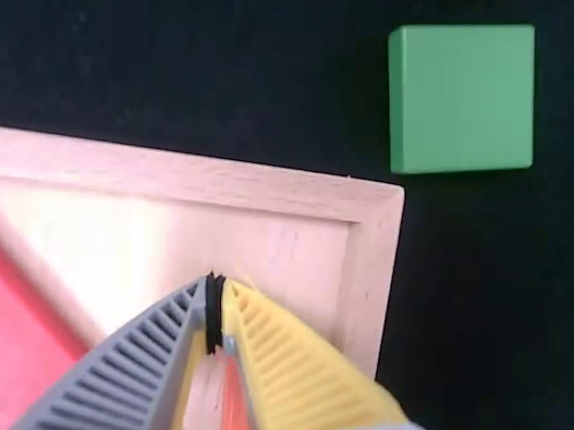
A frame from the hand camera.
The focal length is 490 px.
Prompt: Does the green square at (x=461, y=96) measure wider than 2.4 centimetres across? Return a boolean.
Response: True

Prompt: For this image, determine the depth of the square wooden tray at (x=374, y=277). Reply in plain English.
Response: Around 13 centimetres.

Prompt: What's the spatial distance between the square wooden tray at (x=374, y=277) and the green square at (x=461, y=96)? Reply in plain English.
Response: Around 5 centimetres, point to point.

